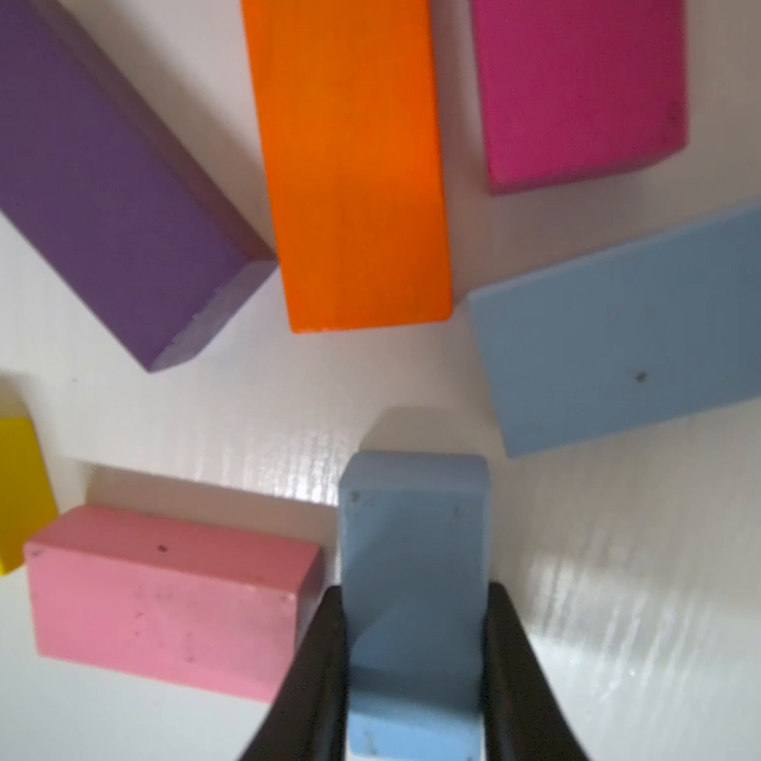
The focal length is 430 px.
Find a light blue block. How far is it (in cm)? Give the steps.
Location: (411, 500)
Edge pixels: (344, 606), (485, 606)
Size in the image = 485 - 344 = 141 px
Physical size ≈ 2.7 cm
Depth = focal length × physical size / size in the image = 430 × 2.7 / 141 = 8.2 cm
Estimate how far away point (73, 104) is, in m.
0.07
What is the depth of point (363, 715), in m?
0.09
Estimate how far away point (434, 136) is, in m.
0.07
